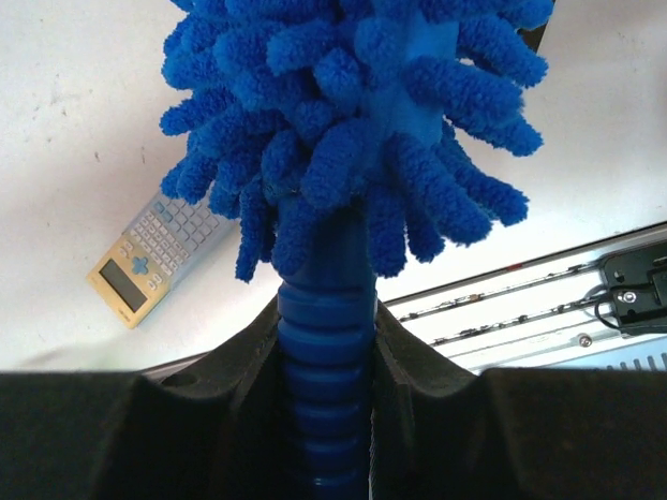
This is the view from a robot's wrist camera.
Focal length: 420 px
**Tell which is farther away: the calculator at (159, 256) or the surface at (314, 304).**
the calculator at (159, 256)

**the depth at the surface at (192, 24)? Round it.**
9 centimetres

**Compare the depth of the surface at (417, 179) and the surface at (589, 258). Which is farther?**
the surface at (589, 258)

**what depth is the surface at (68, 128) at
Round it.**
46 centimetres

**What distance separates the surface at (198, 50) from the camera? Round it.**
9 centimetres

